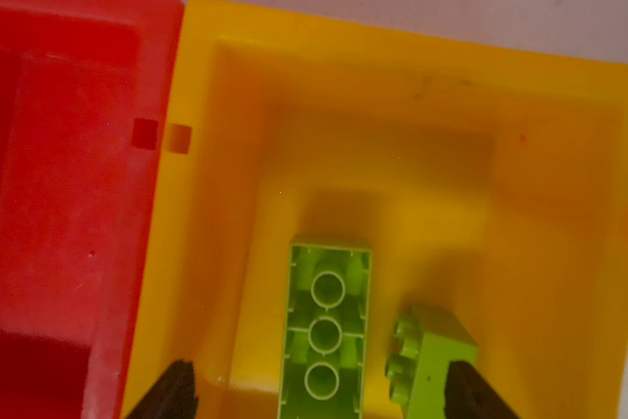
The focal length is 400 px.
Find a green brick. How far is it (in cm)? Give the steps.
Location: (330, 267)
Opposite edges: (285, 332), (364, 337)
Size in the image = √((364 - 285)² + (337 - 332)²) = 79 px
True size ≈ 3.0 cm
Depth = focal length × true size / size in the image = 400 × 3.0 / 79 = 15.2 cm
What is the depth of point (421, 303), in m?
0.170
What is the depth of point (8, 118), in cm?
18.4
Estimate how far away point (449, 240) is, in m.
0.170
